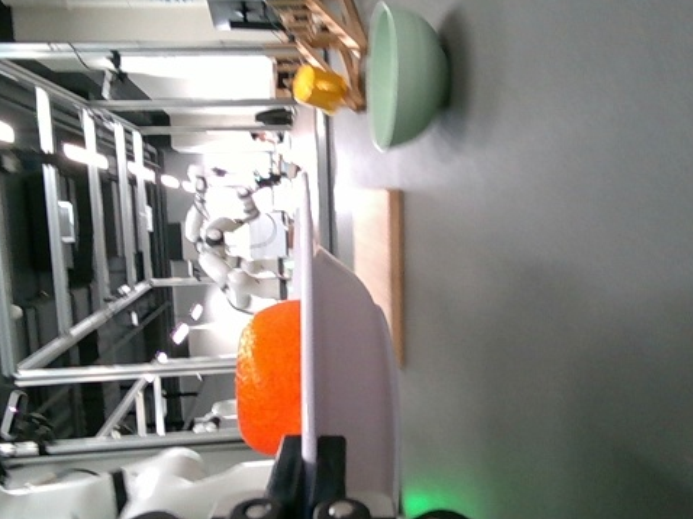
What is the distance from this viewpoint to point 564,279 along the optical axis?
0.32 meters

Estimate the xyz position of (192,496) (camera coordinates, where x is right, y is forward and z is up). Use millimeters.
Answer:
(-217, 771, -333)

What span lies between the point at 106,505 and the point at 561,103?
80.3 cm

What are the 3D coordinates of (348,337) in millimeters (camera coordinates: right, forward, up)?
(1, 183, -25)

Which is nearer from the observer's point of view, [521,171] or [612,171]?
[612,171]

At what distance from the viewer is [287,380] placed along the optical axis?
8.02 inches

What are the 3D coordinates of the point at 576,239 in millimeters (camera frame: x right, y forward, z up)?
(125, 306, 11)

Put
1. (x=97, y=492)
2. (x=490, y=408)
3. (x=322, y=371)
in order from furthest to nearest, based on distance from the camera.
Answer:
(x=97, y=492) > (x=490, y=408) > (x=322, y=371)

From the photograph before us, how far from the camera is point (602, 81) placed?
0.28m

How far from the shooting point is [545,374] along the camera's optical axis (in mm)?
343

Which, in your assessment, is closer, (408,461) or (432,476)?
(432,476)

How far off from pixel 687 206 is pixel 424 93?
1.019ft

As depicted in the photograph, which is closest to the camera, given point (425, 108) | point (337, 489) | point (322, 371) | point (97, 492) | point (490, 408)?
point (337, 489)

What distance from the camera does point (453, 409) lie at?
534 millimetres

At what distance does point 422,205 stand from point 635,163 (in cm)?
36.9

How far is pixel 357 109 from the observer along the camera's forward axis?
3.265 feet

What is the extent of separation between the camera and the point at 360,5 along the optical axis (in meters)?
0.99

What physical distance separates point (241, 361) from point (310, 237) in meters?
0.06

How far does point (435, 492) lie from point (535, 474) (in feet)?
0.90

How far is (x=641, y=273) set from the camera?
0.829 feet

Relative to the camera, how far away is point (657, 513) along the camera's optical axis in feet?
0.79

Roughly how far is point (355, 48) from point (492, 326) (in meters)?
0.68
